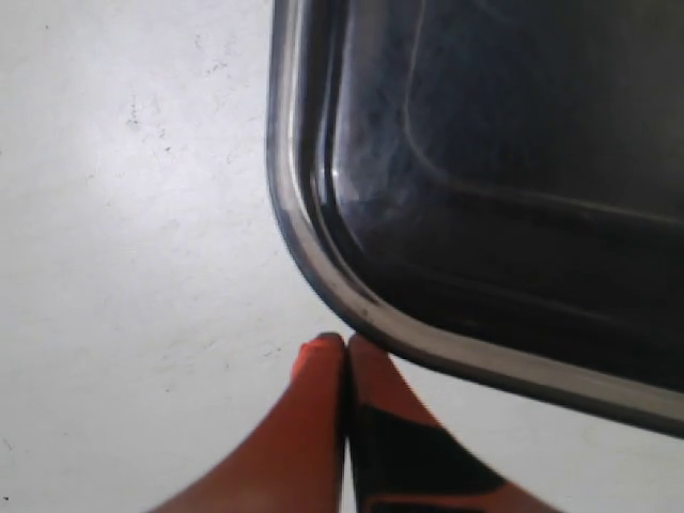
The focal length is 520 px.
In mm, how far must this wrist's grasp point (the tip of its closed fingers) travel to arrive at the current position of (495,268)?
77

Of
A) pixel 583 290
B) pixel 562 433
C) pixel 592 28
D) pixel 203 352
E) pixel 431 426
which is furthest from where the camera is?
pixel 203 352

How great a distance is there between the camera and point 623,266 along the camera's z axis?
0.544 feet

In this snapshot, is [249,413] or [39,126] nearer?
[39,126]

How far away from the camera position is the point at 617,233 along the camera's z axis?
162mm

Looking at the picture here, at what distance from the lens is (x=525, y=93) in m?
0.154

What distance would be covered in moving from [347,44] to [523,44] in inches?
1.99

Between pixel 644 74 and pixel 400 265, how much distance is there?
0.298ft

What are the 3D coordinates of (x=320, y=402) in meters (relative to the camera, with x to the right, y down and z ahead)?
(-0.003, 0.028, 0.086)

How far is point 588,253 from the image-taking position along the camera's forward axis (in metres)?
0.167

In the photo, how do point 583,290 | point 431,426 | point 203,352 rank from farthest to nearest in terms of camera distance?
point 203,352 → point 583,290 → point 431,426

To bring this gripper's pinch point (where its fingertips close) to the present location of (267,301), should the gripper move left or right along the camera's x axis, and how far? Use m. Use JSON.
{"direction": "left", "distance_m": 0.030}

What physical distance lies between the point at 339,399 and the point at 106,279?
16.3 centimetres

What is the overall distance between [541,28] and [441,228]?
65 millimetres

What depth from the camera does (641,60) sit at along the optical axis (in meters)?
0.145

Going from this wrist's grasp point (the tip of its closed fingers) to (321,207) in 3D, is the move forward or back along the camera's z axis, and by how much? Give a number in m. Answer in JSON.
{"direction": "forward", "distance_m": 0.059}

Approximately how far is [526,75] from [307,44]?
6.5cm

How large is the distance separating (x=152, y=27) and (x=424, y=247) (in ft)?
0.384

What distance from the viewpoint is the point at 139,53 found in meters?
0.181

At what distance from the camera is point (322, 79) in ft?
0.539

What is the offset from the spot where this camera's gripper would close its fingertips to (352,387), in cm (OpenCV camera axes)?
(0.1, -0.3, -2.3)

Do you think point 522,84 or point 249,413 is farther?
point 249,413

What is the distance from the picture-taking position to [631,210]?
0.522 feet

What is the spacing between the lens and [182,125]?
0.612 feet

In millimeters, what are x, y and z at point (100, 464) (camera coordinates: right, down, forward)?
(-118, 115, 263)

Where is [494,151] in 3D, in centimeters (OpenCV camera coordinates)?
(4.7, -2.5, 16.2)
